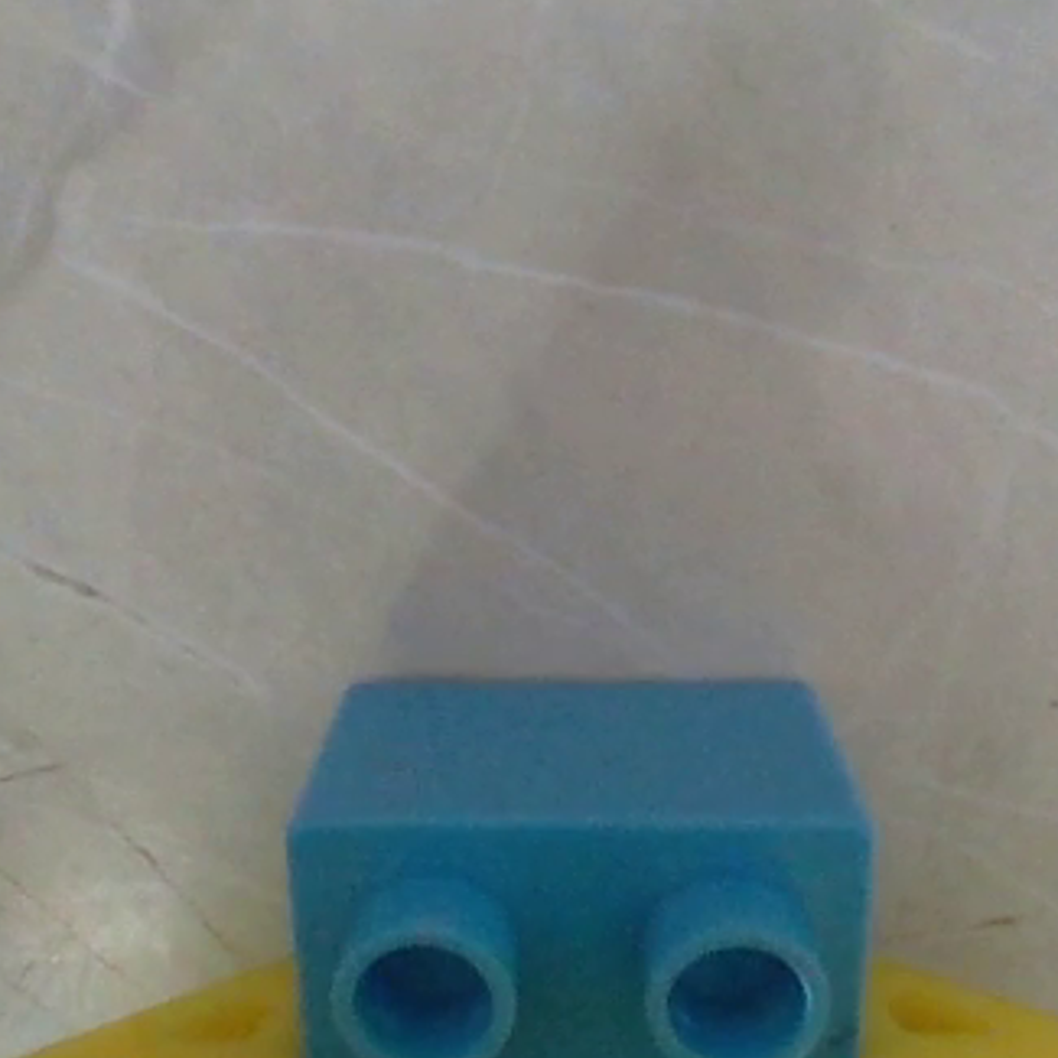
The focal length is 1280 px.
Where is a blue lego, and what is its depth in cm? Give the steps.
Location: (584, 900)
Opposite edges: (301, 997), (861, 997)
Size in the image = 861 - 301 = 560 px
Actual size ≈ 3.1 cm
Distance = focal length * actual size / size in the image = 1280 * 3.1 / 560 = 7.1 cm
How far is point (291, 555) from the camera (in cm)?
8.5
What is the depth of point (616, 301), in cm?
7.9
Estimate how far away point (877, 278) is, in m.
0.078
